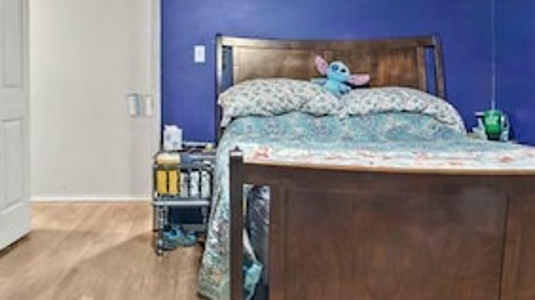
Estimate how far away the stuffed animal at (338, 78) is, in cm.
342.3
